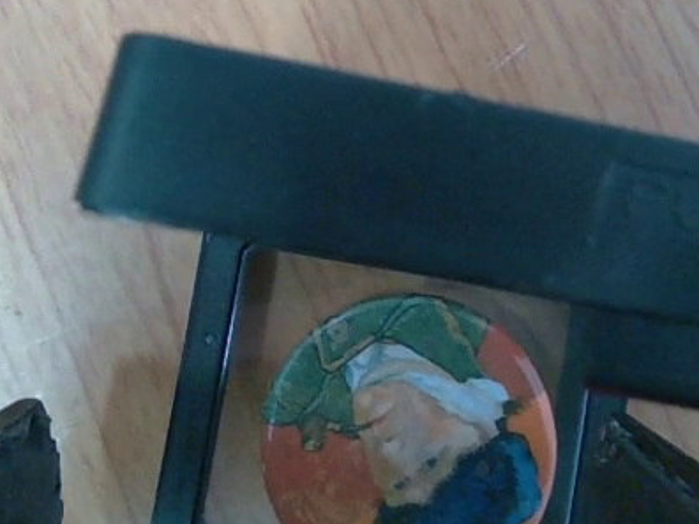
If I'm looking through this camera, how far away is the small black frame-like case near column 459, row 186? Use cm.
3.8 cm.
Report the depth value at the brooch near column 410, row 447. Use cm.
10.4 cm.
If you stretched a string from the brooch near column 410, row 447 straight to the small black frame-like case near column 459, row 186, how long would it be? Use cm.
7.4 cm.
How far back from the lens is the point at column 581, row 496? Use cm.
11.6 cm.
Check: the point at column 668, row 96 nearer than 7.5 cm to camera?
No.
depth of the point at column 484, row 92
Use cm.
11.9 cm.
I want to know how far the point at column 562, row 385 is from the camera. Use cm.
12.1 cm.
